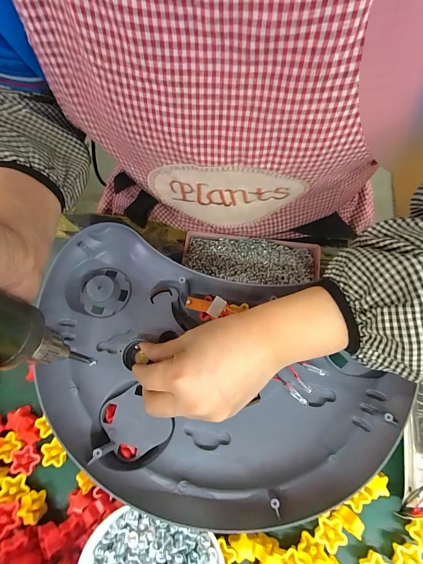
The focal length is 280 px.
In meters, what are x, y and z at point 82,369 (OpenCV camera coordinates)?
(-0.122, 0.083, 0.264)

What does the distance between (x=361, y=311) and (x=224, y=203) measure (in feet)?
0.471

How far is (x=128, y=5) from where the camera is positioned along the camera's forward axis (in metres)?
0.142

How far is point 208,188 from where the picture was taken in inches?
9.12

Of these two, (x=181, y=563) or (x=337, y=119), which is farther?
(x=181, y=563)

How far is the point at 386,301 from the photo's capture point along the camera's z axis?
172mm

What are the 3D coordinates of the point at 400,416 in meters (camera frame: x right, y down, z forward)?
(0.152, 0.108, 0.219)

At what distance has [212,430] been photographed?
248 mm

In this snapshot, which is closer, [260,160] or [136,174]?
[260,160]

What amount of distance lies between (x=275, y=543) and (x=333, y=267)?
251mm

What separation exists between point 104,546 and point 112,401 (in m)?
0.110

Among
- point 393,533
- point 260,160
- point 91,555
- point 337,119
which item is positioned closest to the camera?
point 337,119

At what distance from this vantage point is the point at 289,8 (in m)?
0.127

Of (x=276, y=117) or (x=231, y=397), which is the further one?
(x=231, y=397)

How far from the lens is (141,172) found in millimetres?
235

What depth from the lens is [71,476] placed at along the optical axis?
11.57 inches

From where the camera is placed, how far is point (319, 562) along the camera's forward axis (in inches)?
8.99

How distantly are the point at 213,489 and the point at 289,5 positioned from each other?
306 millimetres

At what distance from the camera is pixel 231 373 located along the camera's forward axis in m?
0.191

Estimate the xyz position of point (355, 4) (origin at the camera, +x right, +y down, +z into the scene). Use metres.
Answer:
(0.060, -0.115, 0.123)

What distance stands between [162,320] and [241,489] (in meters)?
0.161

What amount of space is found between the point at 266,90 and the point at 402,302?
0.143 meters

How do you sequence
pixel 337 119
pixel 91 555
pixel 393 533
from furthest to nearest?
pixel 393 533 → pixel 91 555 → pixel 337 119
